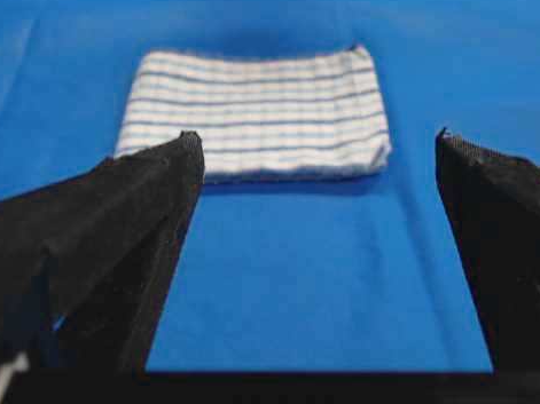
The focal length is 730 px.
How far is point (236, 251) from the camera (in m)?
0.435
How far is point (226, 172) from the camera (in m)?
0.476
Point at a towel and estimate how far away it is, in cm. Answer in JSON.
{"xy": [273, 118], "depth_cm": 52.1}
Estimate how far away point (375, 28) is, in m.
0.624
